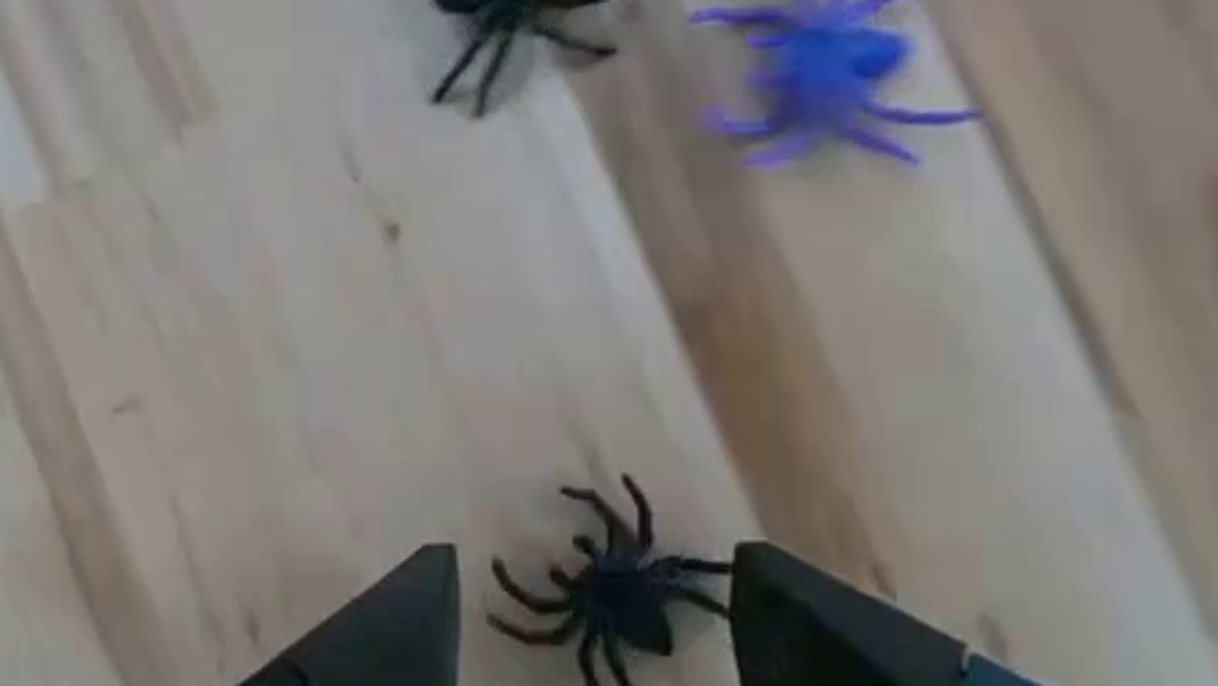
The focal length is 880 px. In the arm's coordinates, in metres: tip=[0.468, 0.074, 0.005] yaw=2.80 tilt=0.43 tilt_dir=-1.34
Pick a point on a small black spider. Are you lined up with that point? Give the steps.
Small black spider: at (619, 592)
Spot straight below the gripper: (619, 567)
Error right in the picture ≈ 0.000 m
Error up in the picture ≈ -0.004 m
Picture right, in the arm's axes = (cos(yaw), sin(yaw)) = (cos(2.80), sin(2.80)) = (-0.942, 0.335)
Picture up, in the arm's axes = (-sin(yaw), cos(yaw)) = (-0.335, -0.942)
Move = error right × picture right + error up × picture up = 0.000 × (-0.942, 0.335) + (-0.004) × (-0.335, -0.942) = (0.001, 0.004) m
New position = tip + move = (0.468, 0.074) + (0.001, 0.004) = (0.469, 0.078) m
Length of the move = √(0.001² + 0.004²) = 0.004 m
Lined up (within 0.02 m)? 0.004 < 0.02, so yes
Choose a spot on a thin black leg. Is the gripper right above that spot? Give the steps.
Thin black leg: at (611, 649)
Spot straight below the gripper: (619, 567)
Error right in the picture ≈ -0.001 m
Error up in the picture ≈ -0.012 m
Picture right, in the arm's axes = (cos(yaw), sin(yaw)) = (cos(2.80), sin(2.80)) = (-0.942, 0.335)
Picture up, in the arm's axes = (-sin(yaw), cos(yaw)) = (-0.335, -0.942)
Move = error right × picture right + error up × picture up = -0.001 × (-0.942, 0.335) + (-0.012) × (-0.335, -0.942) = (0.005, 0.011) m
New position = tip + move = (0.468, 0.074) + (0.005, 0.011) = (0.473, 0.085) m
Length of the move = √(0.005² + 0.011²) = 0.012 m
Lined up (within 0.02 m)? 0.012 < 0.02, so yes
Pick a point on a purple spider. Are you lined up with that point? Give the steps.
Purple spider: at (827, 60)
Spot straight below the gripper: (619, 567)
Error right in the picture ≈ 0.027 m
Error up in the picture ≈ 0.066 m
Picture right, in the arm's axes = (cos(yaw), sin(yaw)) = (cos(2.80), sin(2.80)) = (-0.942, 0.335)
Picture up, in the arm's axes = (-sin(yaw), cos(yaw)) = (-0.335, -0.942)
Move = error right × picture right + error up × picture up = 0.027 × (-0.942, 0.335) + 0.066 × (-0.335, -0.942) = (-0.048, -0.053) m
New position = tip + move = (0.468, 0.074) + (-0.048, -0.053) = (0.420, 0.021) m
Length of the move = √((-0.048)² + (-0.053)²) = 0.072 m
Lined up (within 0.02 m)? 0.072 ≥ 0.02, so no
